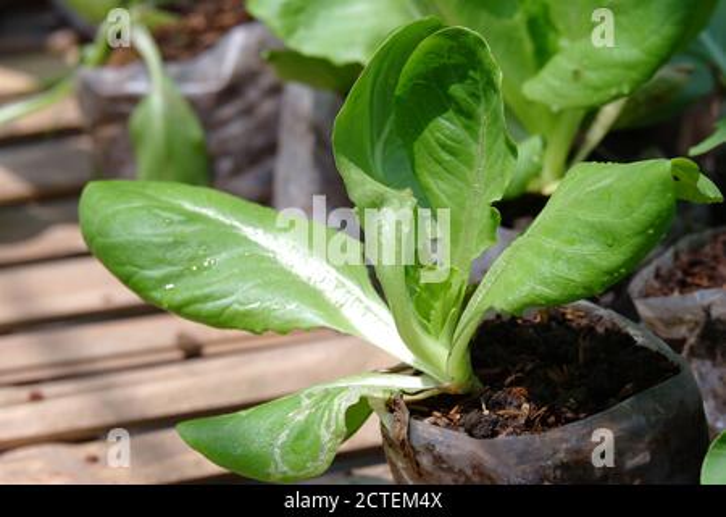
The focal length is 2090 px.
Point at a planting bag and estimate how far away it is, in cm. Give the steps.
Location: (571, 446)
Opposite edges: (391, 462), (704, 420)
Size in pixels = sqrt((704 - 391)**2 + (462 - 420)**2) = 316 px
Actual size ~ 9.5 cm
Distance = focal length * actual size / size in pixels = 2090 * 9.5 / 316 = 62.8 cm
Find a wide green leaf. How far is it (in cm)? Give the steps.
Location: (233, 262)
Opposite edges: (81, 210), (423, 365)
Size in pixels = sqrt((423 - 81)**2 + (365 - 210)**2) = 375 px
Actual size ~ 12.2 cm
Distance = focal length * actual size / size in pixels = 2090 * 12.2 / 375 = 68.0 cm
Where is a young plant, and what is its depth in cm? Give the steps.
Location: (381, 170)
Opposite edges: (158, 306), (686, 160)
Size in pixels = sqrt((686 - 158)**2 + (306 - 160)**2) = 548 px
Actual size ~ 17.2 cm
Distance = focal length * actual size / size in pixels = 2090 * 17.2 / 548 = 65.6 cm
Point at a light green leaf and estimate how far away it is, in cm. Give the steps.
Location: (384, 172)
Opposite edges: (378, 52), (423, 359)
Size in pixels = sqrt((423 - 378)**2 + (359 - 52)**2) = 310 px
Actual size ~ 9.6 cm
Distance = focal length * actual size / size in pixels = 2090 * 9.6 / 310 = 64.7 cm
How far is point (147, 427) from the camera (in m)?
0.776
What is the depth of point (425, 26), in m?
0.647
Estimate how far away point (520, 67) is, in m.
0.775
